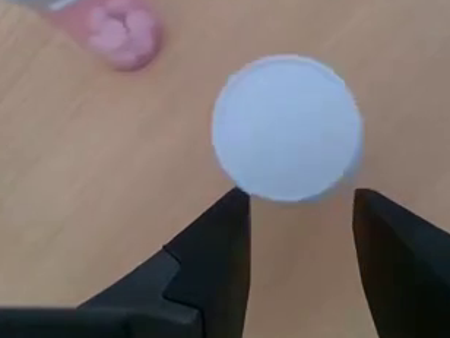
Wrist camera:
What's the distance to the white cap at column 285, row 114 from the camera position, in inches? Roughly 3.7 inches from the viewpoint.
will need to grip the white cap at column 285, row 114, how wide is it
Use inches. I'd estimate 1.2 inches.
